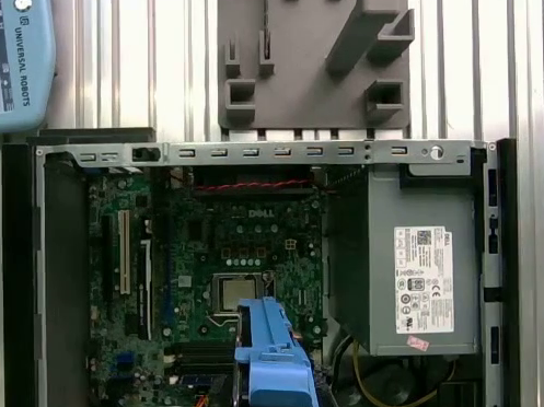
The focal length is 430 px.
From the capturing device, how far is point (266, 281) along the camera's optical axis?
447 millimetres

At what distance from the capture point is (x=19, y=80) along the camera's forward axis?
1.384ft

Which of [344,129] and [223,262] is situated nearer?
[223,262]

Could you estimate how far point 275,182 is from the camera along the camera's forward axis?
314 millimetres

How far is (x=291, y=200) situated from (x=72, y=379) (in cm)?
27.4

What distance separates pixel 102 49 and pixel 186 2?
4.15 inches

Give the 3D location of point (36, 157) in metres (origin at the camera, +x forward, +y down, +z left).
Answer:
(0.294, -0.033, 0.165)

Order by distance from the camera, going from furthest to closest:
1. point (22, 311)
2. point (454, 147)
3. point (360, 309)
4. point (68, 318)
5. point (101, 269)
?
point (101, 269), point (68, 318), point (360, 309), point (454, 147), point (22, 311)

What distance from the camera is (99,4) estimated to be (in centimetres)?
47.1

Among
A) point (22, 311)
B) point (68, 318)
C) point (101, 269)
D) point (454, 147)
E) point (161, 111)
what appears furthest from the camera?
point (161, 111)

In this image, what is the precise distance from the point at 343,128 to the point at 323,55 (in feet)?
0.266

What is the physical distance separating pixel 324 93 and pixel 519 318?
0.936ft

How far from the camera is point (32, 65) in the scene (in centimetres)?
42.2

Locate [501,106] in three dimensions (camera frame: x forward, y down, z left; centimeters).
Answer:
(49.6, -10.6, -25.3)

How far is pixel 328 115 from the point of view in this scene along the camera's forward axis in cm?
47.5

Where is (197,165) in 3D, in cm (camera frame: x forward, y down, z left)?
(30.1, -2.6, 5.2)

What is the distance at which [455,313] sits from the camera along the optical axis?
1.046 feet

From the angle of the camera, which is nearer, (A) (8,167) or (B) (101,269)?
(A) (8,167)

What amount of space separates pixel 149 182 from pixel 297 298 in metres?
0.196

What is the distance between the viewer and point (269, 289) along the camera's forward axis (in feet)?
1.467

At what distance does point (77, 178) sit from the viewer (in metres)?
0.410

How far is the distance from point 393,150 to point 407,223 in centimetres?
5.5

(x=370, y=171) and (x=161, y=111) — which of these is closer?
(x=370, y=171)
